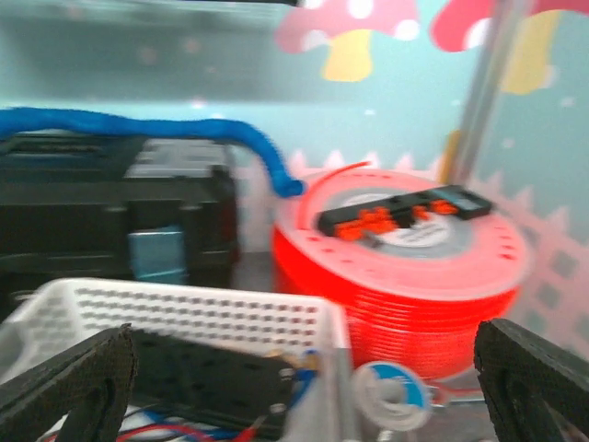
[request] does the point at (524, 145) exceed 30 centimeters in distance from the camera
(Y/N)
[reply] Y
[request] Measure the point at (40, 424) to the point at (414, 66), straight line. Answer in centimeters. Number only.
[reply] 54.9
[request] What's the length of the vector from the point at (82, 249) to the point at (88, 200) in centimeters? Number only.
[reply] 5.3
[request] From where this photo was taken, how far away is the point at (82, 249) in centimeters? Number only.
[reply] 33.1
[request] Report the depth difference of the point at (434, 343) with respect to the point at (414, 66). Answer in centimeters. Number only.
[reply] -14.7
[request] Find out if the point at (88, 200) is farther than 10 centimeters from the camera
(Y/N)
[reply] Y
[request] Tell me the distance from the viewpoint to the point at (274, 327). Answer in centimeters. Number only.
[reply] 37.9
